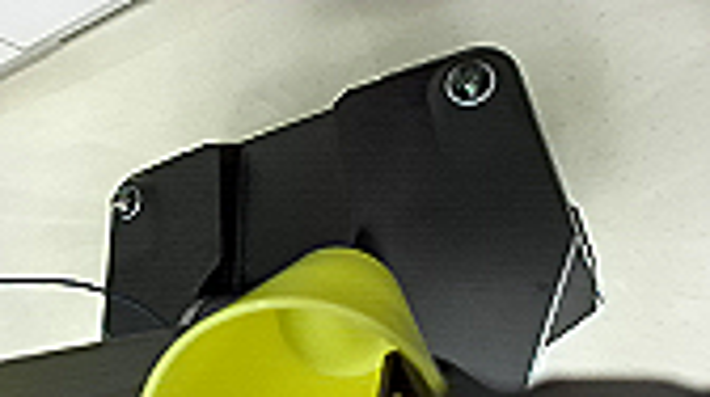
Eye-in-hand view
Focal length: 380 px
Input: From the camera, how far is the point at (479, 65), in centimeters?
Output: Approx. 44.3 cm.
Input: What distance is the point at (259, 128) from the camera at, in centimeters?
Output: Approx. 91.1 cm.
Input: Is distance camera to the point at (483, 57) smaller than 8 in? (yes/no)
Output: No.
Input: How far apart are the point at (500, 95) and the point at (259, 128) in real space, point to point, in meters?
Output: Approx. 0.618 m.
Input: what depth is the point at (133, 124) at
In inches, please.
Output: Approx. 42.0 in.
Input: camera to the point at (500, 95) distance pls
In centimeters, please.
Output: Approx. 43.7 cm.
